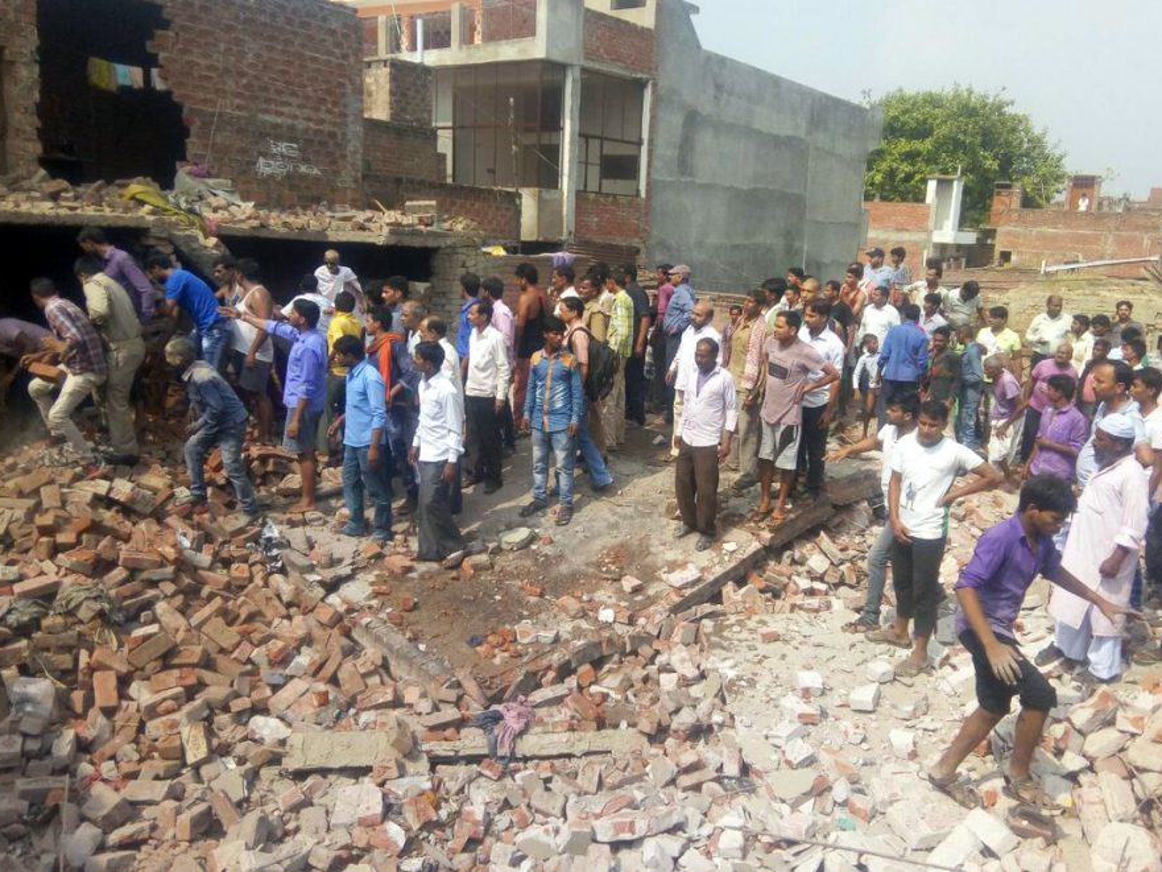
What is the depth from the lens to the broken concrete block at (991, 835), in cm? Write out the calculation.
Opposite edges: (970, 810), (1010, 851)
True size parallel to the image plane ≈ 29.4 cm
Size in pixels = √((1010 - 970)² + (851 - 810)²) = 57 px
Focal length ≈ 930 px
Depth = focal length · true size / size in pixels = 930 · 29.4 / 57 = 479.7 cm
